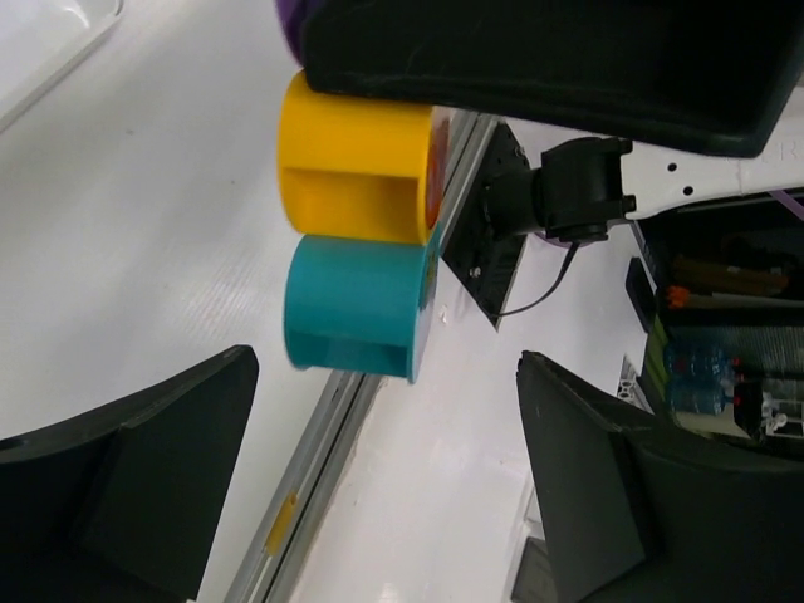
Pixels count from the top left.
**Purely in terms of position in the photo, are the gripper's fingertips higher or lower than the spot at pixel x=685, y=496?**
higher

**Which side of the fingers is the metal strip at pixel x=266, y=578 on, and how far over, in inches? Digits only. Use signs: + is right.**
-3

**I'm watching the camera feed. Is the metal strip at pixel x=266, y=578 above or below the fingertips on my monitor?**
below

